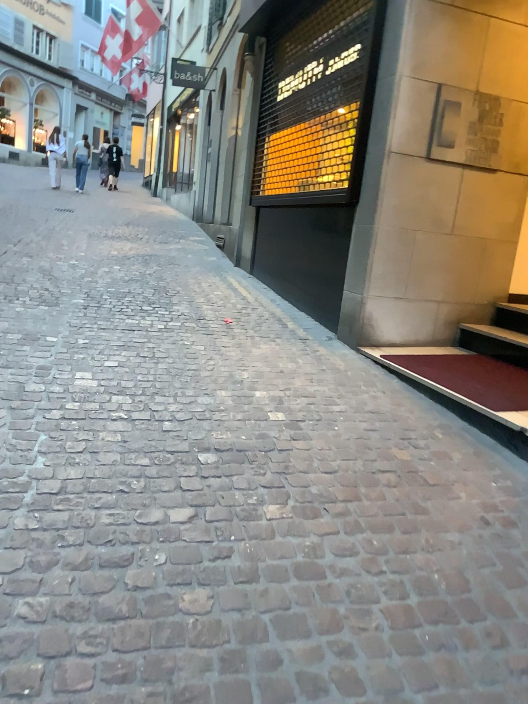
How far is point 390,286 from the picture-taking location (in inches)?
171

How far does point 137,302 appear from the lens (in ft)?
16.1

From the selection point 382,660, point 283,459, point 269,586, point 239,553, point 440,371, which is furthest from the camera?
point 440,371

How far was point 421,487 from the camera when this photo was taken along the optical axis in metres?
2.38

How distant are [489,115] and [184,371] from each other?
289 cm

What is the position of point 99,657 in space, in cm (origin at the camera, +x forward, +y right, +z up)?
(140, -39, -75)

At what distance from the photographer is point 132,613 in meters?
1.55

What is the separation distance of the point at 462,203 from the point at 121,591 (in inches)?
147

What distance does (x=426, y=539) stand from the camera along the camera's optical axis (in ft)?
6.67

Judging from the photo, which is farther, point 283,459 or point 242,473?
point 283,459

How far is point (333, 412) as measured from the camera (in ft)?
10.1

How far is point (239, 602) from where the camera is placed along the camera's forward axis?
1.63 metres

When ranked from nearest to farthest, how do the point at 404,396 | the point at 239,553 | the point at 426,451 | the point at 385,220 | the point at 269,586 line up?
the point at 269,586, the point at 239,553, the point at 426,451, the point at 404,396, the point at 385,220

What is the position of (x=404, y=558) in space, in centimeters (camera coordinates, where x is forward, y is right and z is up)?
(192, 47, -70)

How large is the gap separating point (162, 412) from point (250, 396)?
1.80 ft

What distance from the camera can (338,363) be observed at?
392cm

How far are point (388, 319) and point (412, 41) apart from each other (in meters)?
1.92

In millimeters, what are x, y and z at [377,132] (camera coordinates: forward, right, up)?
(4227, 826, 1541)

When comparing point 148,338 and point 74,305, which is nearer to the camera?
point 148,338

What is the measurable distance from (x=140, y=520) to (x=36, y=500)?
0.37 m

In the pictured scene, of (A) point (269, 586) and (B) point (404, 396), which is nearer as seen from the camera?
(A) point (269, 586)

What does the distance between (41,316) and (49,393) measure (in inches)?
58.1

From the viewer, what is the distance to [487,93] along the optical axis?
416 centimetres
